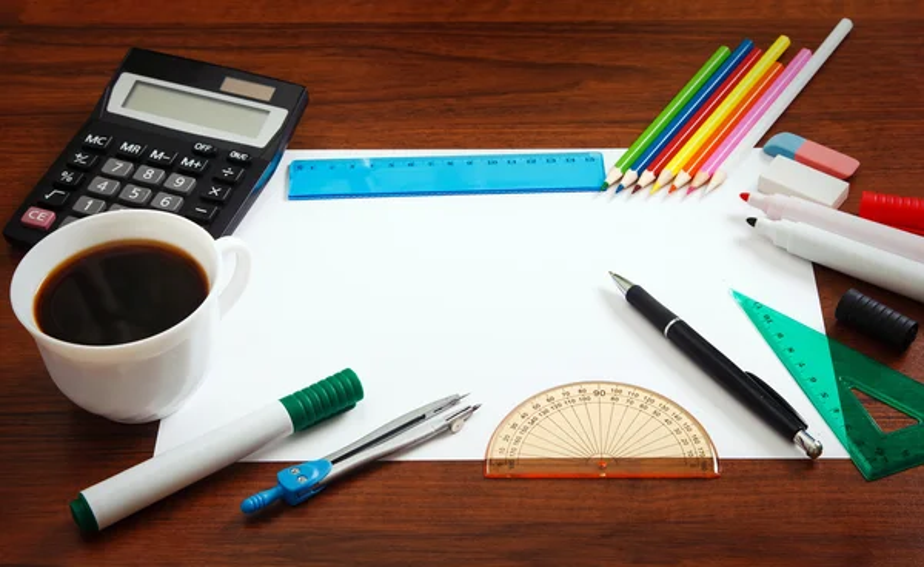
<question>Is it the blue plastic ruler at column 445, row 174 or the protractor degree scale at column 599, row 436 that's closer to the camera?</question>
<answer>protractor degree scale</answer>
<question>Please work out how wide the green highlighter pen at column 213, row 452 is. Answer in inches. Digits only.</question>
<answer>0.6</answer>
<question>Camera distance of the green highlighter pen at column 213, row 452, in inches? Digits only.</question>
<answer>29.0</answer>
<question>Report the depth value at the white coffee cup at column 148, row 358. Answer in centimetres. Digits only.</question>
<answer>72.1</answer>
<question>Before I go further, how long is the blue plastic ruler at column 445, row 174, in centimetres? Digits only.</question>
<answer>16.3</answer>
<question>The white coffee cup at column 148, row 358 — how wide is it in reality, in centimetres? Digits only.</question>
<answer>9.1</answer>
